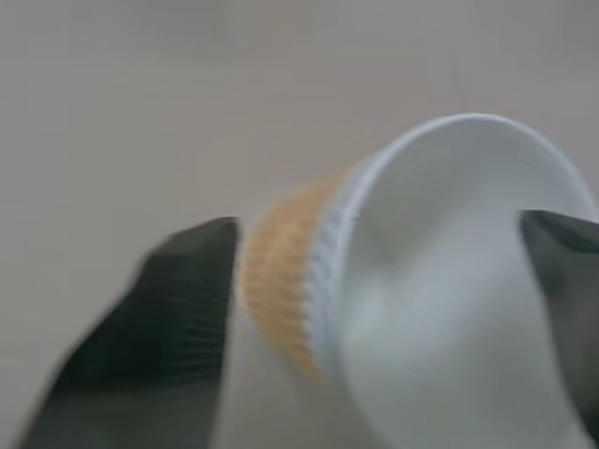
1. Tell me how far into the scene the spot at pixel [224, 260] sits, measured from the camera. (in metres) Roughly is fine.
0.09 metres
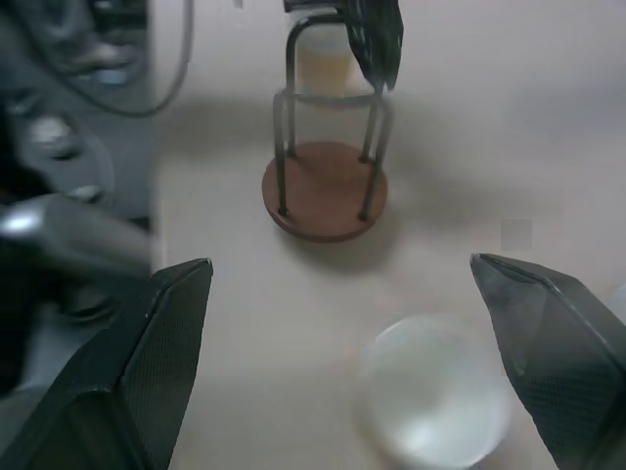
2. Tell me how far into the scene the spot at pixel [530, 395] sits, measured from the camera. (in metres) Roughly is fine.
0.08 metres
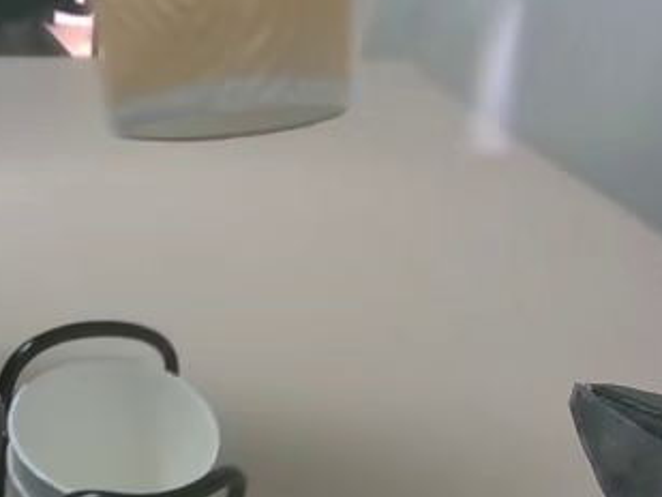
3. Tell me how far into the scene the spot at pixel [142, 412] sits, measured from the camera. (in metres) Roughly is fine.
0.29 metres
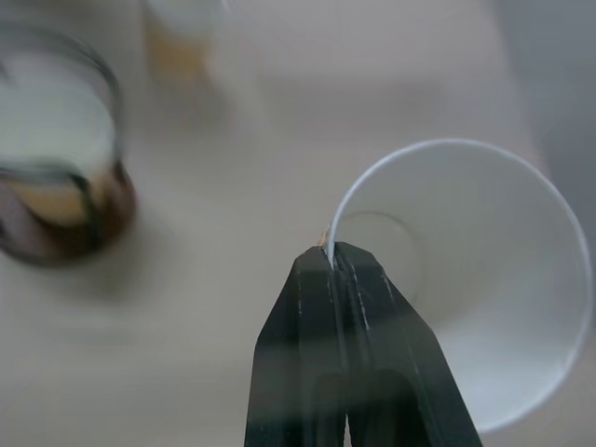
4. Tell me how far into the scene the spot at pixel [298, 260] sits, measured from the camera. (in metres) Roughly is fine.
0.08 metres
